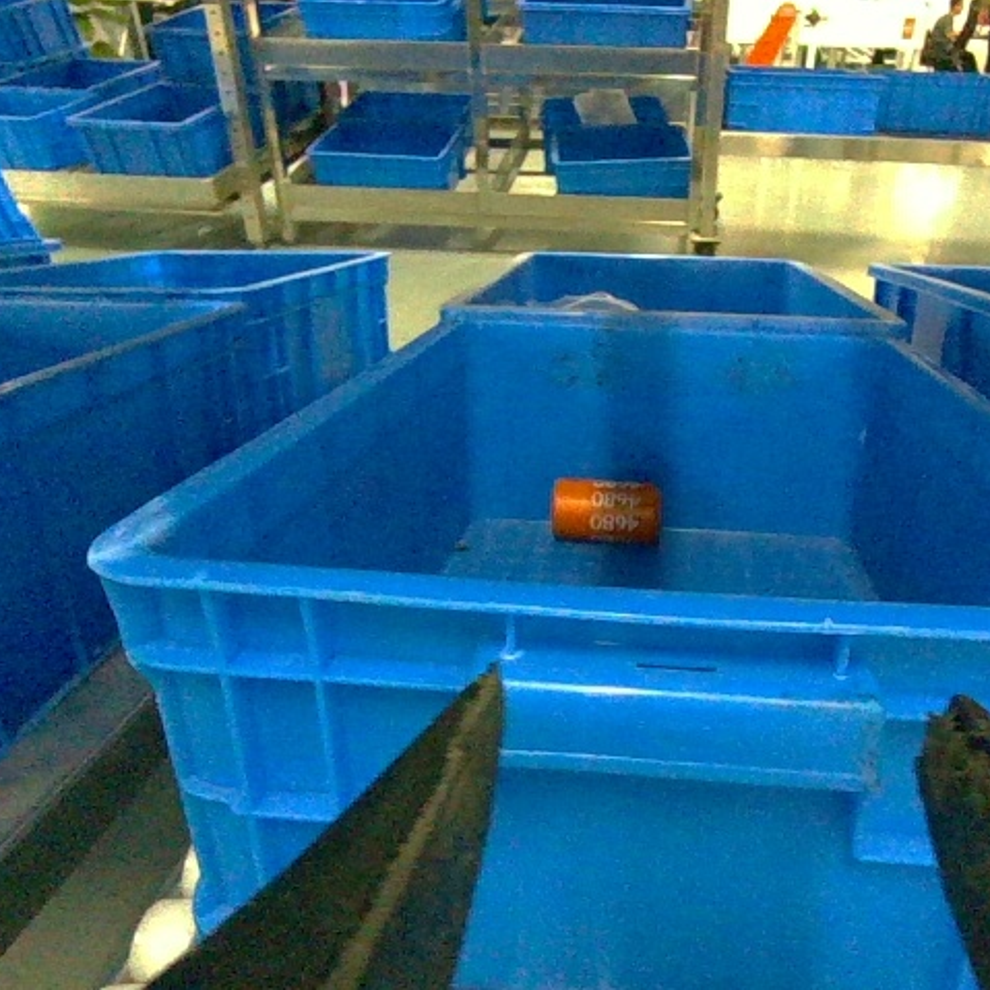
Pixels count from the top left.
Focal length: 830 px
Width of the orange cap please.
=> 47 millimetres
Work out how far the orange cap is from the camera's viewpoint.
=> 602 millimetres
how long is the thing, the orange cap
=> 80 millimetres
